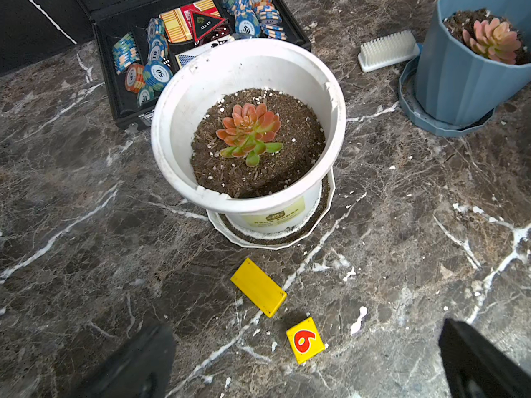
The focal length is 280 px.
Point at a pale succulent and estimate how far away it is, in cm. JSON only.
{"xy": [494, 42], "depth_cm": 32.1}
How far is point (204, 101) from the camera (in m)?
0.28
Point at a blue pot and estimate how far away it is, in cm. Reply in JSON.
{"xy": [463, 84], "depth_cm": 31.1}
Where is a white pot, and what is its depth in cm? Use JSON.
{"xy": [260, 63], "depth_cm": 28.3}
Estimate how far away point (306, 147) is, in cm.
27.9
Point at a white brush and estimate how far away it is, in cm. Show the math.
Location: (391, 49)
Endpoints: (358, 59), (415, 42)
Apparent span = √((415 − 358)² + (59 − 42)²) = 59 px
Actual span ≈ 8.5 cm
Depth = focal length × actual span / apparent span = 280 × 8.5 / 59 = 40.3 cm
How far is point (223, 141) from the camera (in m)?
0.28
